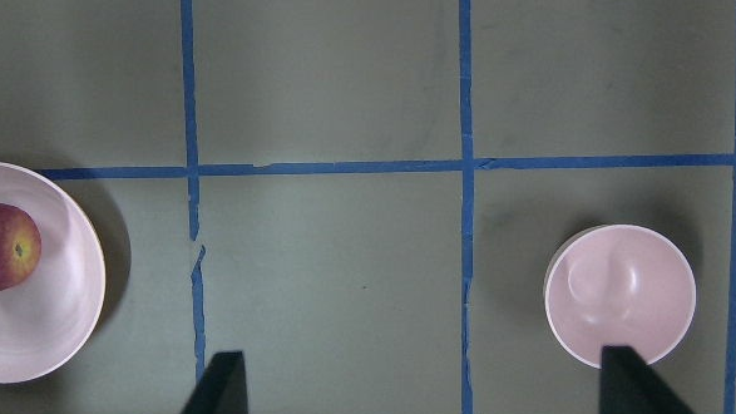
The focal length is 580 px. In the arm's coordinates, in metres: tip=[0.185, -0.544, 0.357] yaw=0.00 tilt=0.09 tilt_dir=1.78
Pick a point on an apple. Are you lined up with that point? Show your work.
Apple: pixel (6, 241)
Going straight down, the gripper lands at: (401, 211)
Offset right in the image: about -0.313 m
Offset up in the image: about -0.012 m
Image right, in the arm's axes = (cos(yaw), sin(yaw)) = (cos(0.00), sin(0.00)) = (1.000, 0.000)
Image up, in the arm's axes = (-sin(yaw), cos(yaw)) = (0.000, 1.000)
Move = offset right * image right + offset up * image up = -0.313 * (1.000, 0.000) + (-0.012) * (0.000, 1.000) = (-0.313, -0.012) m
Goal = tip + move = (0.185, -0.544) + (-0.313, -0.012) = (-0.128, -0.556) m
Length of the move = sqrt((-0.313)^2 + (-0.012)^2) = 0.313 m
Lined up (within 0.02 m)? 0.313 >= 0.02, so no
